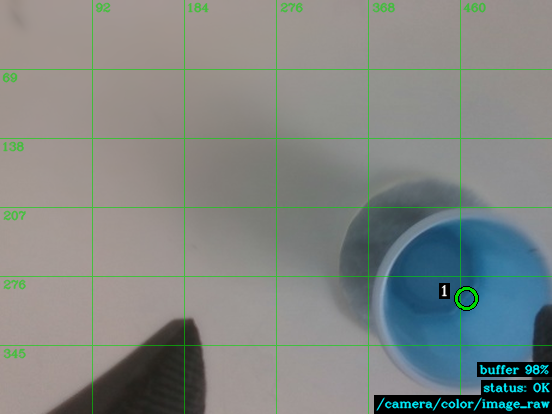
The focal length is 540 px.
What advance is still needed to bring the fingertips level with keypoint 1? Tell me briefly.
In the gripper's forward direction, the gap from the tips to keypoint 1 measures 0.134m.
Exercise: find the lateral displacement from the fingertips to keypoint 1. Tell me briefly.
Relative to the jaws, the side-to-side position of keypoint 1 is 0.051m right.
